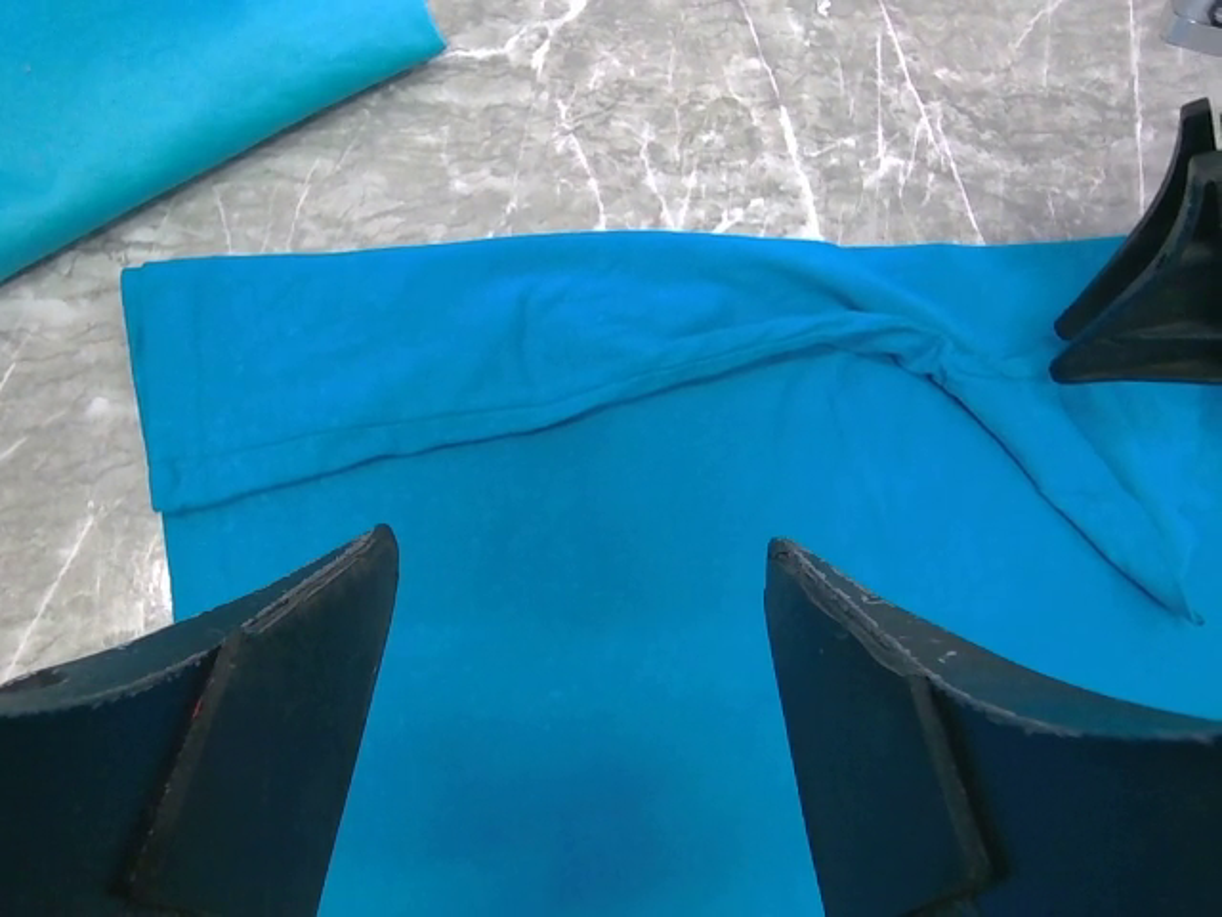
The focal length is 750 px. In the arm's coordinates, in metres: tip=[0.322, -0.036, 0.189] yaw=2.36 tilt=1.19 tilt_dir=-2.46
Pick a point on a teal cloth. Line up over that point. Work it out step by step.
Teal cloth: at (631, 497)
Where the gripper would land: (485, 624)
Gap right in the picture ≈ 0.062 m
Gap up in the picture ≈ 0.058 m
Picture right, in the arm's axes = (cos(yaw), sin(yaw)) = (cos(2.36), sin(2.36)) = (-0.710, 0.704)
Picture up, in the arm's axes = (-sin(yaw), cos(yaw)) = (-0.704, -0.710)
Move = gap right × picture right + gap up × picture up = 0.062 × (-0.710, 0.704) + 0.058 × (-0.704, -0.710) = (-0.085, 0.002) m
Goal = tip + move = (0.322, -0.036) + (-0.085, 0.002) = (0.237, -0.034) m
Distance to move = √((-0.085)² + 0.002²) = 0.085 m
Lined up to begin with (within 0.02 m)? 0.085 ≥ 0.02, so no
